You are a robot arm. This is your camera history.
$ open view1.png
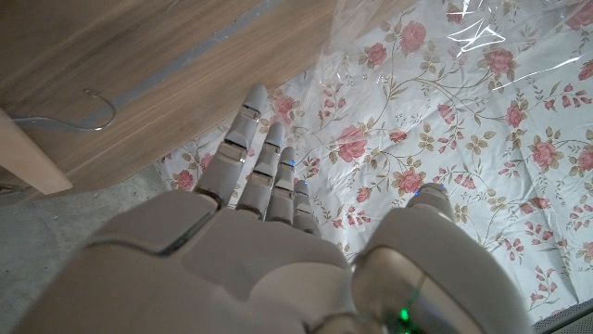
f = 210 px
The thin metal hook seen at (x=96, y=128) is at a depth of 27 cm.
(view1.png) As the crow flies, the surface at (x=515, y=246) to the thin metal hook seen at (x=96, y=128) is 93 cm.
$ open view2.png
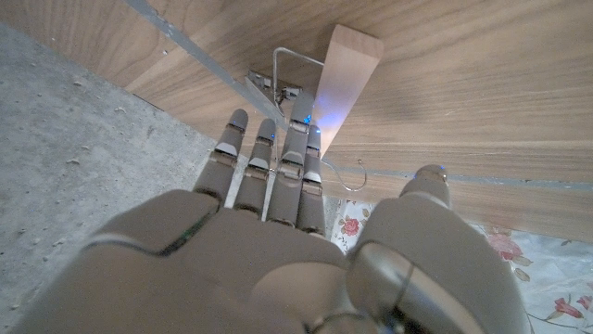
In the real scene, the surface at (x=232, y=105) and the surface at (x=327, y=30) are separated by 16 cm, point to point.
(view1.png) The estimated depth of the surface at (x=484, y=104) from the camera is 51 cm.
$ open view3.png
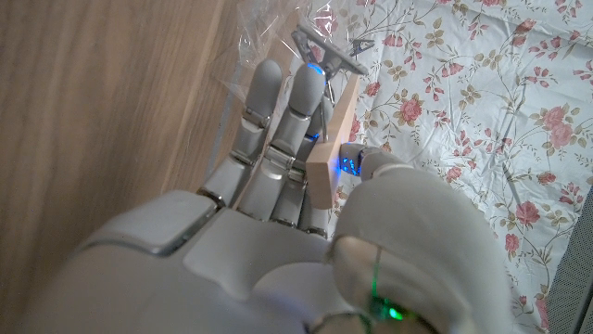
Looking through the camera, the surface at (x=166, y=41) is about 19 cm away.
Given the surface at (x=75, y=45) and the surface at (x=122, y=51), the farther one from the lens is the surface at (x=122, y=51).
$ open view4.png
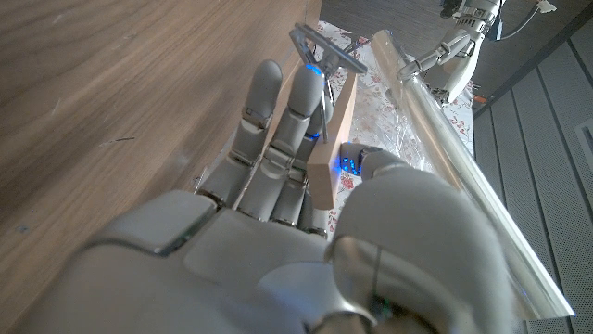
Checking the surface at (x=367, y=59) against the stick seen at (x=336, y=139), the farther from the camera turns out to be the surface at (x=367, y=59).
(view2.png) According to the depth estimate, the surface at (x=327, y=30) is 12 cm from the camera.
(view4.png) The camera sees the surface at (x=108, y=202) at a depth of 24 cm.
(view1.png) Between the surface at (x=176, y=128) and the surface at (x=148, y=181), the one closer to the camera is the surface at (x=176, y=128).
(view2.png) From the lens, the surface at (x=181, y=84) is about 24 cm away.
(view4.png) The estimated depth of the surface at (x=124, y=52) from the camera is 20 cm.
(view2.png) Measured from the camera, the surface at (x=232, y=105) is 25 cm away.
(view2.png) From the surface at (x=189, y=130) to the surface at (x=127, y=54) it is 18 cm.
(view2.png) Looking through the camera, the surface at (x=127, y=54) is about 21 cm away.
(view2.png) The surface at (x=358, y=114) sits 19 cm from the camera.
